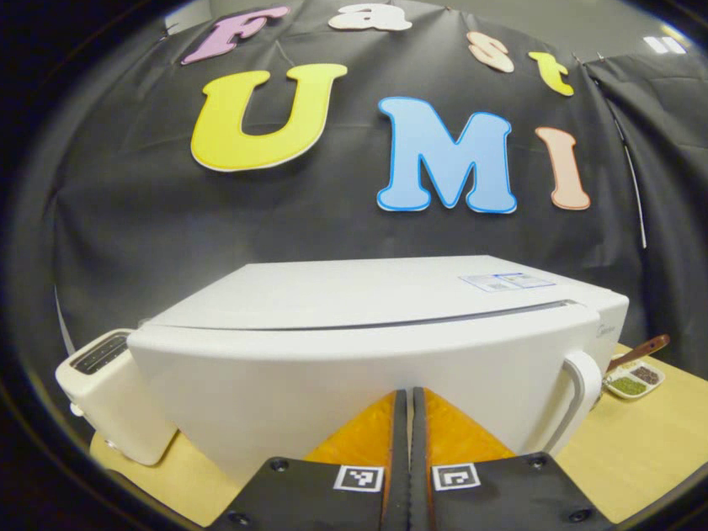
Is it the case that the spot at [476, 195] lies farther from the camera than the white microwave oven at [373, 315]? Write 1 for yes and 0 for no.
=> 1
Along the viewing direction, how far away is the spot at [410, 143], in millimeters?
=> Looks like 554 millimeters.
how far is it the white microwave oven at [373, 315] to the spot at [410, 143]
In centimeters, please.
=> Around 52.7 centimeters, point to point.
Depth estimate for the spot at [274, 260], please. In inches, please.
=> The camera is 21.0 inches from the spot at [274, 260].
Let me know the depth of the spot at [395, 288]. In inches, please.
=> Maybe 10.1 inches.
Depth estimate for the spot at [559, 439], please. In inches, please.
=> That's 4.8 inches.
